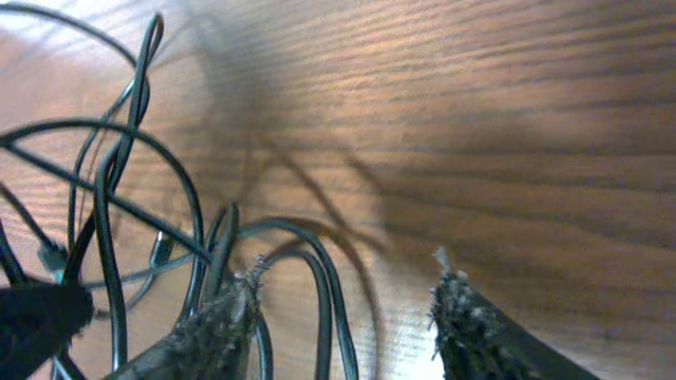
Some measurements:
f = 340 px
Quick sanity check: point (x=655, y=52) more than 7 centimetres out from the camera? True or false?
true
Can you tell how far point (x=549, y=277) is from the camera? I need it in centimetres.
The camera is 11.9 centimetres from point (x=549, y=277).
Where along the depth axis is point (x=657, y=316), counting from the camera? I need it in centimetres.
10.4 centimetres, roughly.
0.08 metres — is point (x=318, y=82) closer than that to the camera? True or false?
false
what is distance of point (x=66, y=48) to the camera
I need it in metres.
Its depth is about 0.373 metres.
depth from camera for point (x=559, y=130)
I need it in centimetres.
That's 12.6 centimetres.
